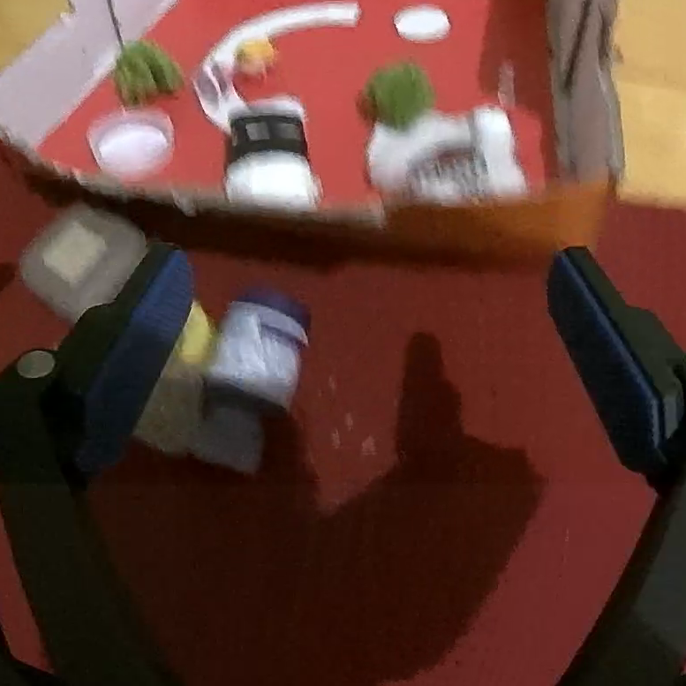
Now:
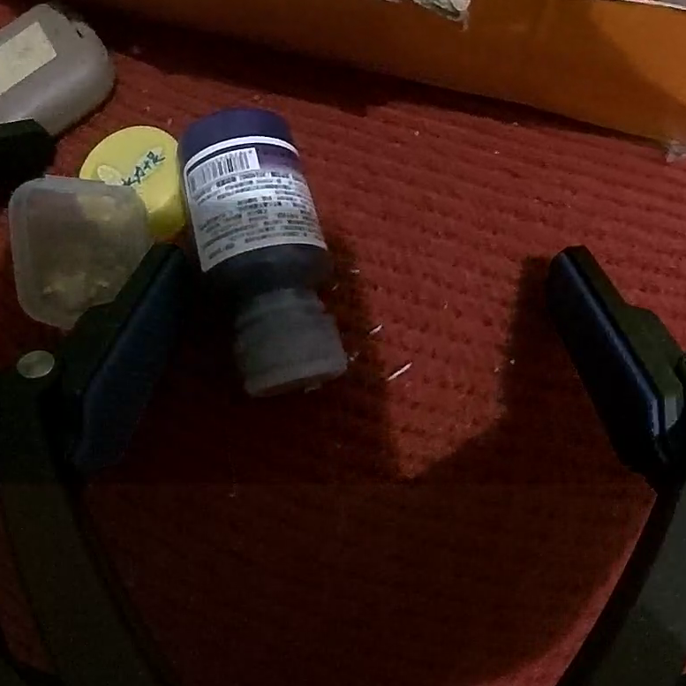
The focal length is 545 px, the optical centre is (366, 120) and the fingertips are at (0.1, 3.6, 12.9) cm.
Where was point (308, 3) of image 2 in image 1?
[286, 222]
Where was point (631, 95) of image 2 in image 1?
[527, 246]
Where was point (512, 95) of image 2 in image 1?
[441, 250]
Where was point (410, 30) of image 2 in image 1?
[356, 232]
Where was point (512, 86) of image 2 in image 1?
[439, 247]
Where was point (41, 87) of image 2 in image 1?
[100, 277]
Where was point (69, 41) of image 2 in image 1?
[108, 237]
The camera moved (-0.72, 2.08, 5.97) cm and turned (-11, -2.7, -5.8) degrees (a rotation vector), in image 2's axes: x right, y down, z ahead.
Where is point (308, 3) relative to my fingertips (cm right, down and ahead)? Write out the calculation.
Same point in image 1: (286, 222)
Lens distortion: small
Without the rotation = (286, 222) rotated by (11, 2.7, 5.8) degrees = (309, 109)
Parallax in y = 109 − 3 = 106 px
Pixels from centre = 109 − 120 = -11 px
Depth = (focal length × move down − pixels from centre × move ahead) / parallax = (545 × 2.08 − (-11) × 5.97) / 106 = (1133.6 − (-65.67)) / 106 = 1199.27 / 106 = 11.3 cm
Right of the camera = (x − centre x) × depth / focal length = (308 − 366) × 11.3 / 545 = -1.2 cm
Down from the camera = (y − centre y) × depth / focal length = (3 − 120) × 11.3 / 545 = -2.4 cm
Offset = (right, down, depth) − fingertips = (-1.2, -2.4, 11.3) − (0.1, 3.6, 12.9) = (-1.3, -6.0, -1.6) cm
If I closed now, would that point be between the fingertips? no
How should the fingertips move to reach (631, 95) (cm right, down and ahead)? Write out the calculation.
Same point in image 1: (527, 246)
Lens distortion: too large to triangulate
Depth ≈ 12.3 cm
Right of the camera ≈ 6.6 cm
Down from the camera ≈ -0.6 cm
Offset = (right, down, depth) − fingertips = (6.6, -0.6, 12.3) − (0.1, 3.6, 12.9) = (6.5, -4.2, -0.6) cm
If I closed now, would that point be between the fingertips? no
